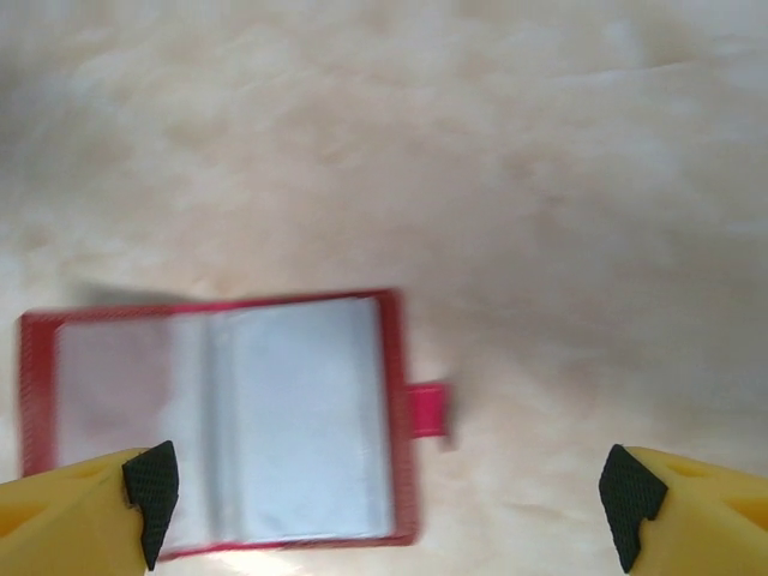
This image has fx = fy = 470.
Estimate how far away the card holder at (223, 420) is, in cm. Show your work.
Real size ~ 15.6 cm
Edges: (21, 440), (412, 415)
Size in the image = sqrt((412 - 21)**2 + (440 - 415)**2) = 392 px
Depth = focal length * real size / size in the image = 470 * 15.6 / 392 = 18.7 cm
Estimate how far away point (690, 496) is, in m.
0.068
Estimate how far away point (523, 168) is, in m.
0.208
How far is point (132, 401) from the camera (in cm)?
19.2
